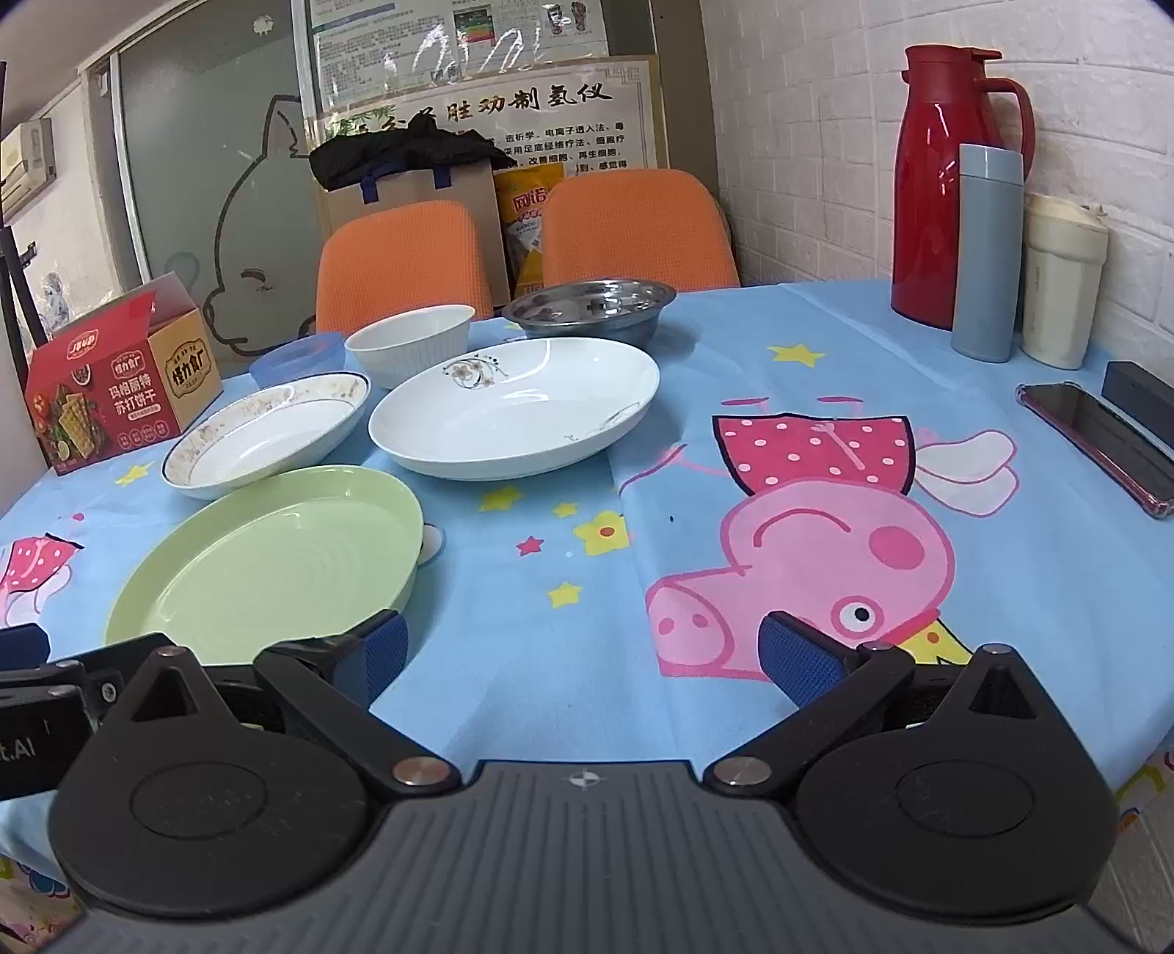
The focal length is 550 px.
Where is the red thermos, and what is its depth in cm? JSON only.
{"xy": [947, 184], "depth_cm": 37.5}
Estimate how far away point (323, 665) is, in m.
0.085
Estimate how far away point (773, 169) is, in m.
0.947
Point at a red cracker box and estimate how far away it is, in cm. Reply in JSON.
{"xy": [122, 382], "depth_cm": 39.2}
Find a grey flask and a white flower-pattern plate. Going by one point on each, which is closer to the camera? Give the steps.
Grey flask: pixel (987, 254), depth: about 32.0 cm
White flower-pattern plate: pixel (514, 412), depth: about 35.9 cm
Compare the depths: 32.0 < 35.9
Closer: grey flask
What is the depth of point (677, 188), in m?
0.936
